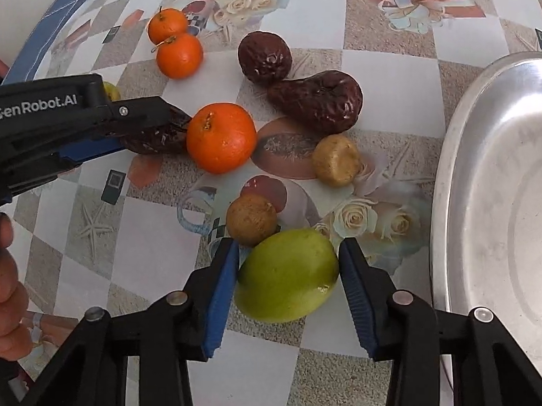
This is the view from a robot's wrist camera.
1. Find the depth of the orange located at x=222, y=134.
Roughly 5.5 inches.
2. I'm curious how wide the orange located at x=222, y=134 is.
1.5 inches, roughly.
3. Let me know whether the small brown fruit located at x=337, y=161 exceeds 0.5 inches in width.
Yes.
